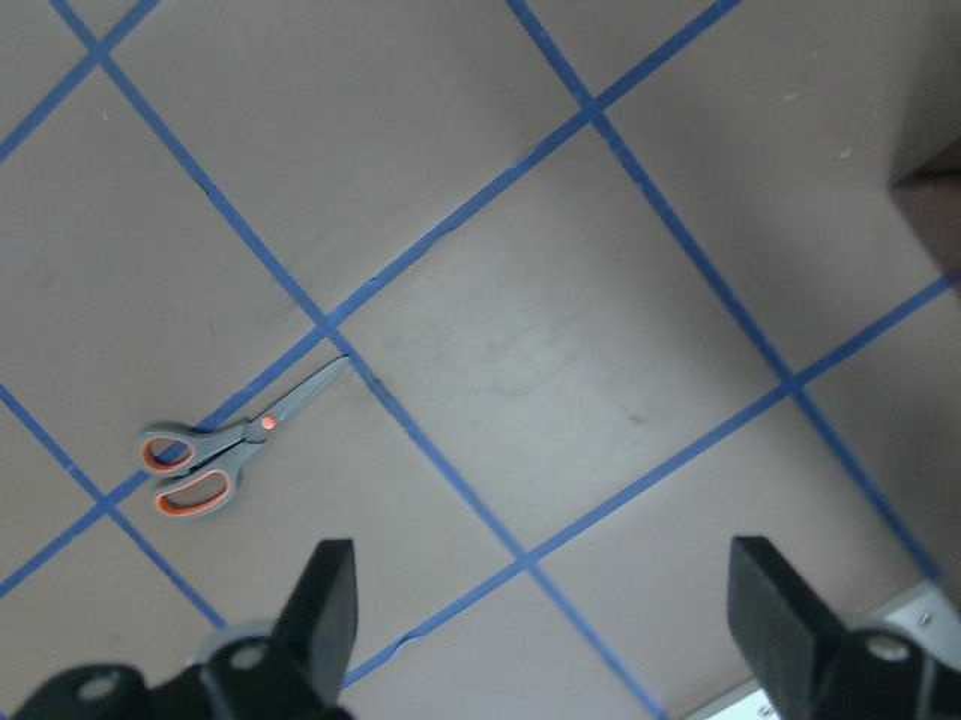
jaw tip to the scissors distance: 437 mm
